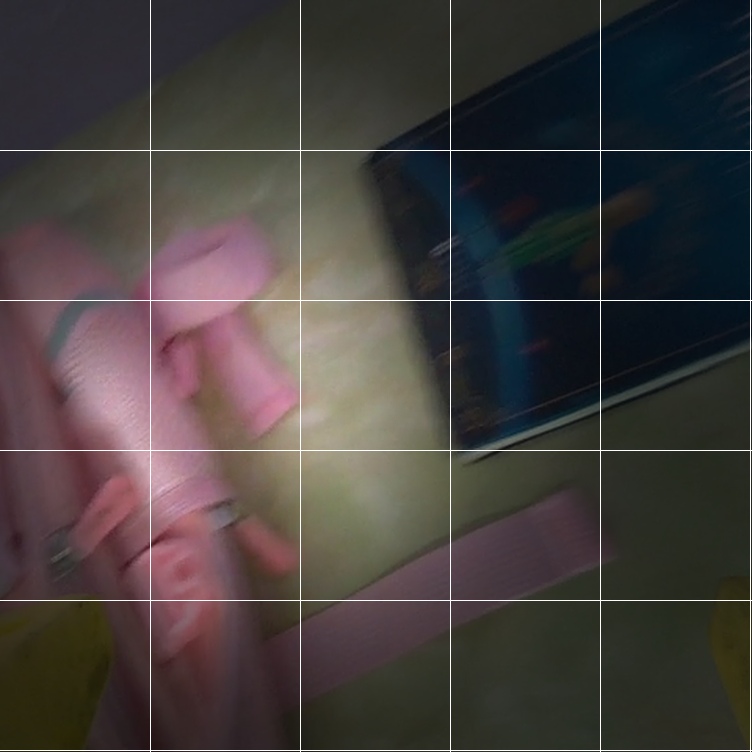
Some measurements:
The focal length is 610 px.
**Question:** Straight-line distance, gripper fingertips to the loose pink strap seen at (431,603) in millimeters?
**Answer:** 125 mm.

